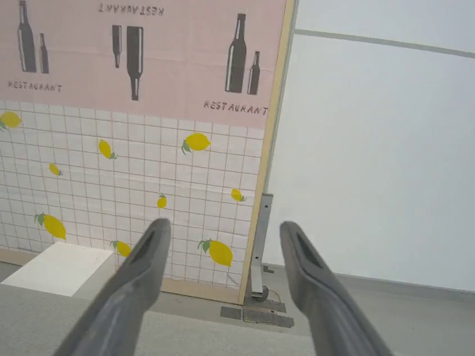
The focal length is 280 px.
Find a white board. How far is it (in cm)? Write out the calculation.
Location: (422, 181)
Edges: (411, 283), (443, 54)
Apparent size = √((443 − 411)² + (283 − 54)²) = 231 px
Actual size ≈ 80.0 cm
Depth = focal length × actual size / apparent size = 280 × 80.0 / 231 = 97.0 cm
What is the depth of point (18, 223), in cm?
100.3
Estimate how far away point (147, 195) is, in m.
0.888
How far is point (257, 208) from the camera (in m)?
0.849
